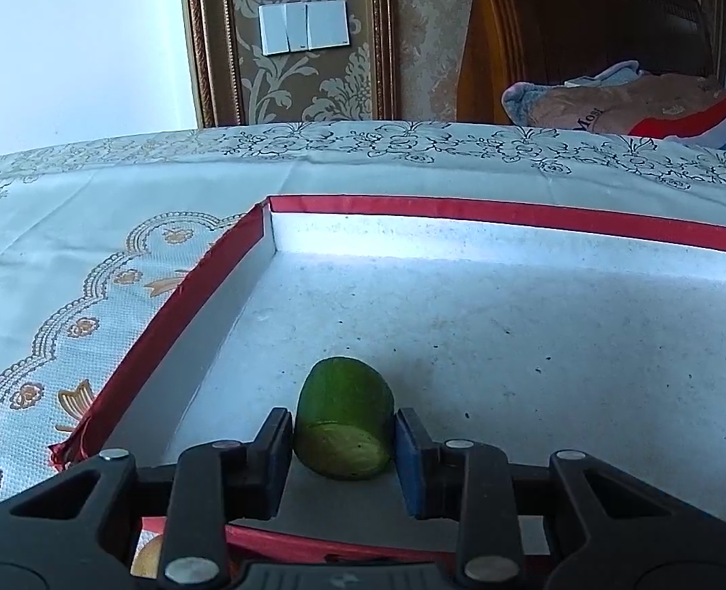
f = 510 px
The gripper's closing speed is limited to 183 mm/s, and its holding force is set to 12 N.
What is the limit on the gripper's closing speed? 183 mm/s.
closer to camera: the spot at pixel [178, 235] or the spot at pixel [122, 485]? The spot at pixel [122, 485]
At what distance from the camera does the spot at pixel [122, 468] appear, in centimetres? Approximately 8.6 cm
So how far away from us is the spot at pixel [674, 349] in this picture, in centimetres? Approximately 20.9 cm
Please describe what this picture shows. A black two-fingered gripper is positioned around a green, blunt-ended object in a shallow white tray with a red rim, which rests on a table covered by a patterned cloth.
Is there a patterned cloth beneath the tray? Yes, there is.
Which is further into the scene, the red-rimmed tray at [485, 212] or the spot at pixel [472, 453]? The red-rimmed tray at [485, 212]
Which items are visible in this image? A black gripper, a green object with a pale cut end, a white tray with a red rim, a patterned tablecloth, a white wall panel with switches, and some folded fabric are visible.
